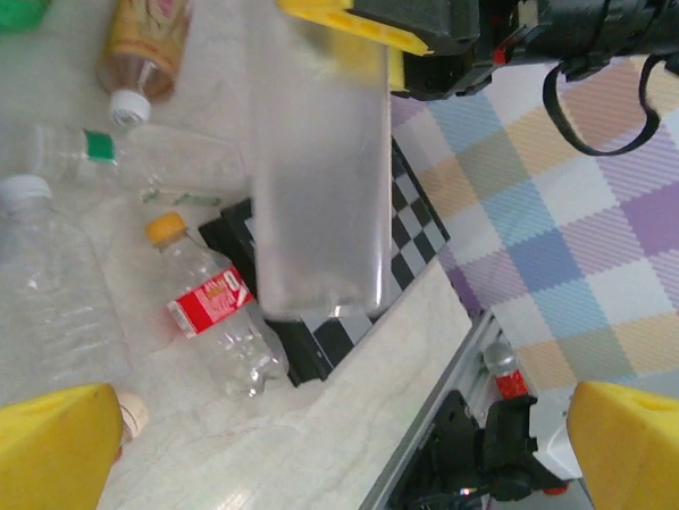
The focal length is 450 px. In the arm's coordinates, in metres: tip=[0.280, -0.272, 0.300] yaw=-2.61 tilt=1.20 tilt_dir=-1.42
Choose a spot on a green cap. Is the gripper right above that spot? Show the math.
Green cap: at (99, 147)
Spot straight below the gripper: (10, 492)
Offset right in the picture ≈ -0.032 m (measured parallel to the ground, though from here the point appears right of the landing spot)
Offset up in the picture ≈ 0.215 m
Picture right, in the arm's axes = (cos(yaw), sin(yaw)) = (cos(-2.61), sin(-2.61)) = (-0.862, -0.507)
Picture up, in the arm's axes = (-sin(yaw), cos(yaw)) = (0.507, -0.862)
Move = offset right × picture right + offset up × picture up = -0.032 × (-0.862, -0.507) + 0.215 × (0.507, -0.862) = (0.137, -0.169) m
Goal = tip + move = (0.280, -0.272) + (0.137, -0.169) = (0.417, -0.441) m
Length of the move = √(0.137² + (-0.169)²) = 0.218 m
Lined up (within 0.02 m)? 0.218 ≥ 0.02, so no
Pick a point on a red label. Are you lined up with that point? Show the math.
Red label: at (216, 306)
Spot straight below the gripper: (10, 492)
Offset right in the picture ≈ 0.078 m
Offset up in the picture ≈ 0.123 m
Picture right, in the arm's axes = (cos(yaw), sin(yaw)) = (cos(-2.61), sin(-2.61)) = (-0.862, -0.507)
Picture up, in the arm's axes = (-sin(yaw), cos(yaw)) = (0.507, -0.862)
Move = offset right × picture right + offset up × picture up = 0.078 × (-0.862, -0.507) + 0.123 × (0.507, -0.862) = (-0.005, -0.146) m
Goal = tip + move = (0.280, -0.272) + (-0.005, -0.146) = (0.275, -0.418) m
Length of the move = √((-0.005)² + (-0.146)²) = 0.146 m
Lined up (within 0.02 m)? 0.146 ≥ 0.02, so no
